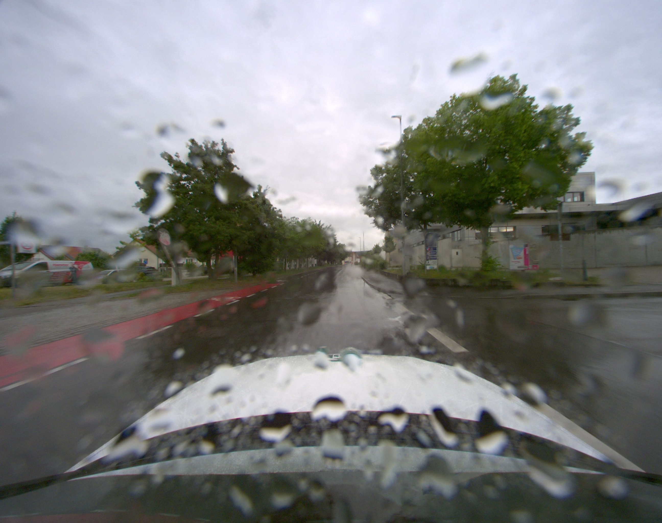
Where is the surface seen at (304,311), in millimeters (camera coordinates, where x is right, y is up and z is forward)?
(-975, -1572, 7622)

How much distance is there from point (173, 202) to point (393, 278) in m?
14.8

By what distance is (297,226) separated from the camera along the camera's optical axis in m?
31.0

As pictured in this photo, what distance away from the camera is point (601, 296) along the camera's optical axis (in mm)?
7529

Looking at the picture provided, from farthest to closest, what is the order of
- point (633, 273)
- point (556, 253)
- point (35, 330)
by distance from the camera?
point (556, 253), point (633, 273), point (35, 330)

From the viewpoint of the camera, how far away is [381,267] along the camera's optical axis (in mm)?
25835

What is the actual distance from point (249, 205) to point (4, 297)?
37.2 ft

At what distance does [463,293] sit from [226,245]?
42.4 feet

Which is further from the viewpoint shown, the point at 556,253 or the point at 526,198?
the point at 556,253

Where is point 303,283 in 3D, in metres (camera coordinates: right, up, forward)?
(-5.63, -3.96, 42.72)

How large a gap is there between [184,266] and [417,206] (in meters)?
56.9

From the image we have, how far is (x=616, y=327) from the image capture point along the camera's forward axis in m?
4.62

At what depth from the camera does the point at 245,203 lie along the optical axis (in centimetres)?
1575

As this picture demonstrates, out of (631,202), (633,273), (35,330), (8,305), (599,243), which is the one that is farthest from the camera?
(631,202)

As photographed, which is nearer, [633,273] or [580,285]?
[580,285]

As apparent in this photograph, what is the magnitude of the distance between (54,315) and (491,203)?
18175mm

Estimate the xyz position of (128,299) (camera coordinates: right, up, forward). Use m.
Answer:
(-9.20, -1.71, 11.02)

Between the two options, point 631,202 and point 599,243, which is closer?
point 599,243

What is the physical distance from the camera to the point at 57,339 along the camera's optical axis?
5.06 m

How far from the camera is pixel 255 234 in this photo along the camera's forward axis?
17.7 meters

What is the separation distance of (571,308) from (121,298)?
16.4 m

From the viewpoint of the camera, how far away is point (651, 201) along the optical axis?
105 ft

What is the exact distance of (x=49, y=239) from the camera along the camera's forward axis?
11.1 meters
